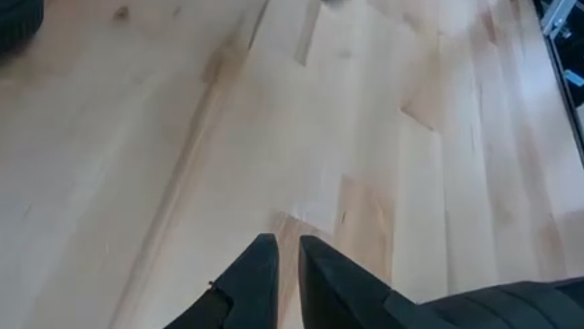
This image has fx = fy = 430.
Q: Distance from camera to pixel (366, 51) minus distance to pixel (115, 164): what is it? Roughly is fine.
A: Around 7 inches
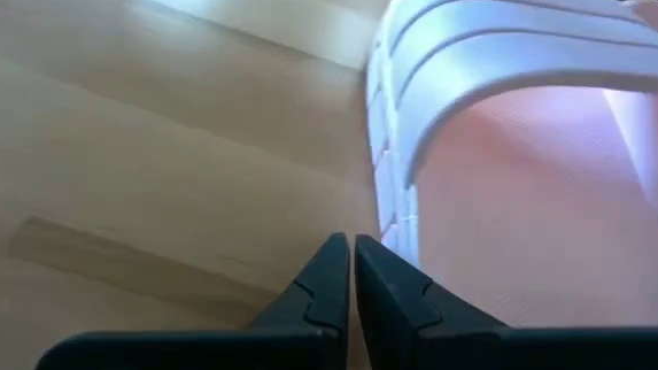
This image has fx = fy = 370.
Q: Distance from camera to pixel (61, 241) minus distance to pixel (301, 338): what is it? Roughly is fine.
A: Around 3 inches
